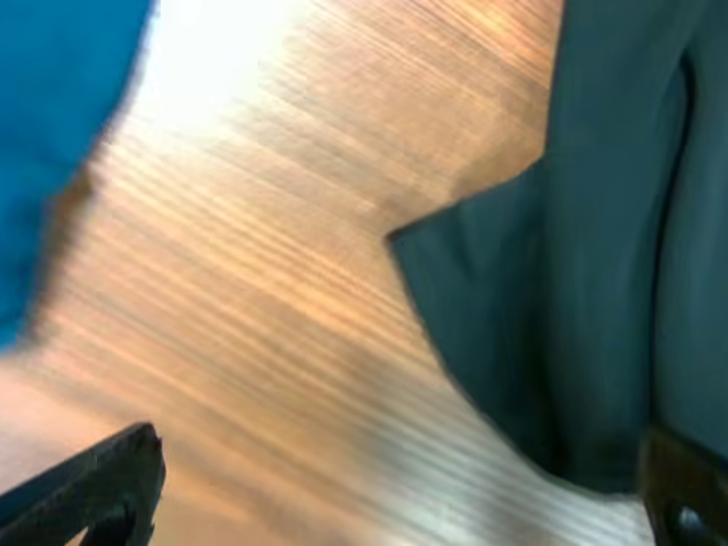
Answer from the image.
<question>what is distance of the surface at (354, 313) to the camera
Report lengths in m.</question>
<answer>Depth: 0.242 metres.</answer>
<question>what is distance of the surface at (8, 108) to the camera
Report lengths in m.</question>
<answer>Depth: 0.199 metres.</answer>
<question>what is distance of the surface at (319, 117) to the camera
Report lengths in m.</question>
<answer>Depth: 0.218 metres.</answer>
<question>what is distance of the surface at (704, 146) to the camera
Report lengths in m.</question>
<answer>Depth: 0.222 metres.</answer>
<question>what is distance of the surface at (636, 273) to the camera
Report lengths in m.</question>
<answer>Depth: 0.235 metres.</answer>
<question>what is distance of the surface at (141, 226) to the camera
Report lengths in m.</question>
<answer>Depth: 0.228 metres.</answer>
